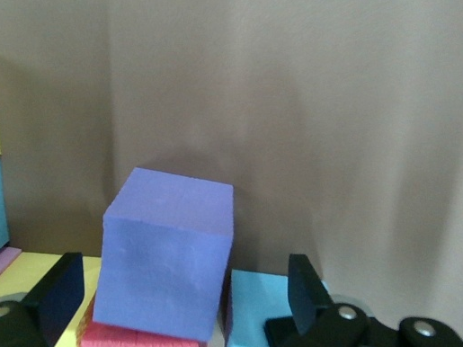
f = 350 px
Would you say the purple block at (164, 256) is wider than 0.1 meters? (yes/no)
no

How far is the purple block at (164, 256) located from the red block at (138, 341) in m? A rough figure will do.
0.05 meters

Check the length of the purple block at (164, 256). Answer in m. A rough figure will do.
0.08 meters

